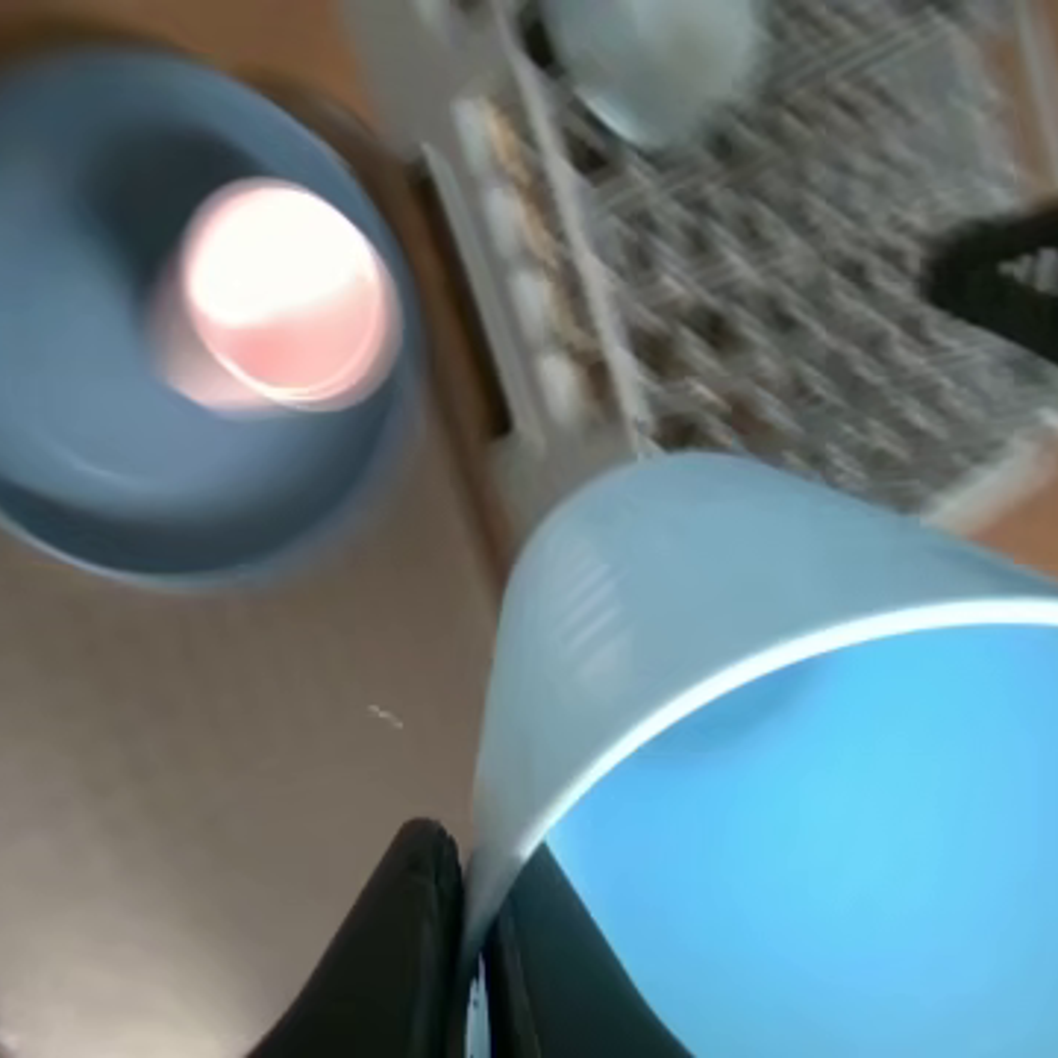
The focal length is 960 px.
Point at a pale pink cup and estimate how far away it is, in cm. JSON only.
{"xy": [277, 307], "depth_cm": 34.1}
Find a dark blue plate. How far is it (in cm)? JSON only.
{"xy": [33, 201], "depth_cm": 37.1}
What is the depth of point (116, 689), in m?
0.383
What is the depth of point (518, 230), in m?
0.436
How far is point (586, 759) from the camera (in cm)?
7.3
